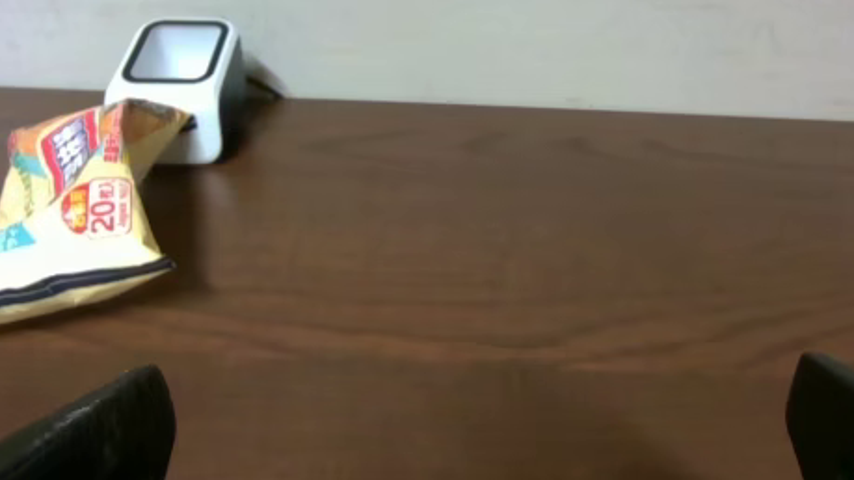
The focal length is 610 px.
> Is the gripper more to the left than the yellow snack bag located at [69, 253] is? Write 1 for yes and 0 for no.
0
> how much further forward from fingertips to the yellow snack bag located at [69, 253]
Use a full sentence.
Along the tool axis, the yellow snack bag located at [69, 253] sits beyond the tool tip by 19.1 cm.
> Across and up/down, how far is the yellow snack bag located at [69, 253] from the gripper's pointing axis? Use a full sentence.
The in-plane displacement from the gripper axis to the yellow snack bag located at [69, 253] amounts to 20.5 cm to the left and 8.1 cm down.
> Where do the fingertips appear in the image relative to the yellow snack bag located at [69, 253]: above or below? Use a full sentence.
In the image, the fingertips are below the yellow snack bag located at [69, 253].
